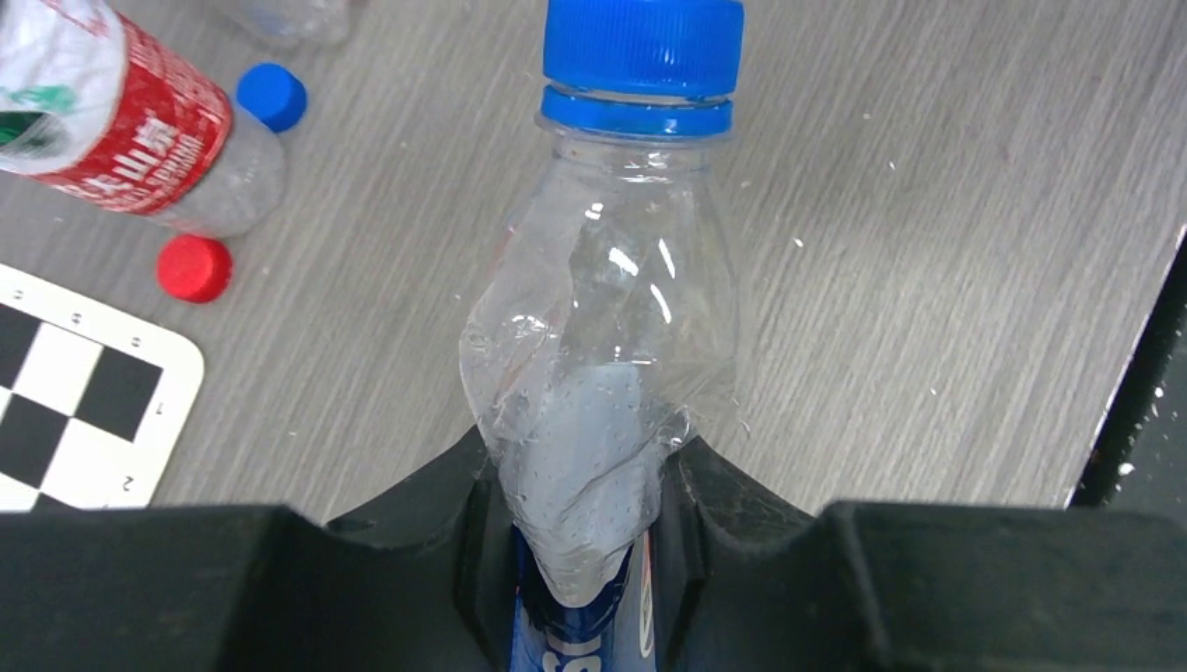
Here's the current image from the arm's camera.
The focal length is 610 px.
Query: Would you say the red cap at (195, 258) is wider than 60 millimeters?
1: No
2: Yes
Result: 1
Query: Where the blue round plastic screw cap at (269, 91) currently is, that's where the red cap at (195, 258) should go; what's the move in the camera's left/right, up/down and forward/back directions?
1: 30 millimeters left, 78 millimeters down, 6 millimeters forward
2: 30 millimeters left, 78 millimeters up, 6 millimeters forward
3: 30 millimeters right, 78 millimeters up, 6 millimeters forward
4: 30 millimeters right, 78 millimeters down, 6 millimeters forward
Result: 3
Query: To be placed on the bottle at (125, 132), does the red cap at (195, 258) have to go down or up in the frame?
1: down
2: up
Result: 2
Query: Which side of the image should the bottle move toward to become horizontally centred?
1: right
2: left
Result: 1
